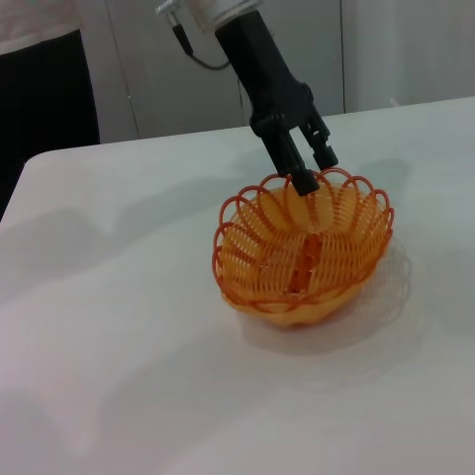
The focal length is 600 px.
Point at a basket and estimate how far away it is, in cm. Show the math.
Pixel: (295, 256)
Edge pixels: (213, 259), (390, 238)
Size in pixels = sqrt((390 - 213)**2 + (259 - 238)**2) = 178 px
Physical size ~ 13.6 cm
Depth = focal length * physical size / size in pixels = 600 * 13.6 / 178 = 45.8 cm
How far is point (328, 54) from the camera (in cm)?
158.6
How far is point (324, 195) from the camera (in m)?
0.534
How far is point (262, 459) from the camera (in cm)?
35.1
